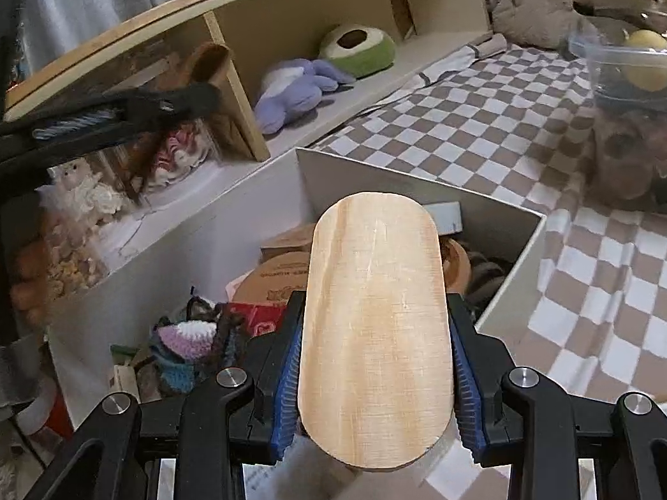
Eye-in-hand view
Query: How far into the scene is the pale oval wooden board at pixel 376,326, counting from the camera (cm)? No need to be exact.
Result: 10 cm from the camera.
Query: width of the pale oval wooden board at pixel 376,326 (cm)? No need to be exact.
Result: Maybe 4 cm.
